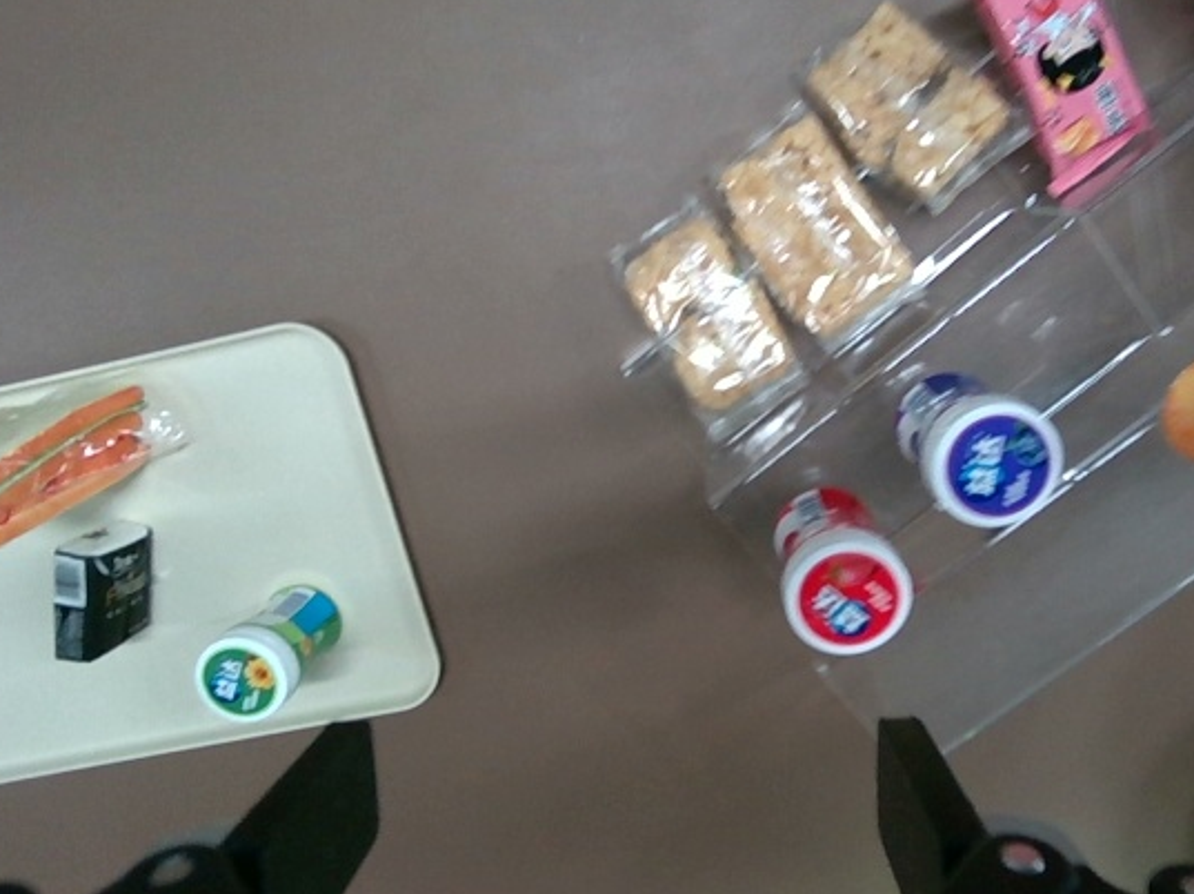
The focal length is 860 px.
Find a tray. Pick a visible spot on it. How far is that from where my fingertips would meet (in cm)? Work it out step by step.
Where the fingertips would meet: pixel (634, 727), depth: about 15.5 cm
Tray: pixel (299, 479), depth: about 54.9 cm
Ahead = object depth - fingertip depth = 54.9 - 15.5 = 39.4 cm
Right of the fingertips: about -24.0 cm
Down from the fingertips: about -2.3 cm
Straight-line distance = sqrt(ahead^2 + right^2 + down^2) = sqrt(39.4^2 + (-24.0)^2 + (-2.3)^2) = 46.2 cm
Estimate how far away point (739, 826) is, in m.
0.601
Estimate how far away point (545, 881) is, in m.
0.617
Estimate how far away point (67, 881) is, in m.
0.630
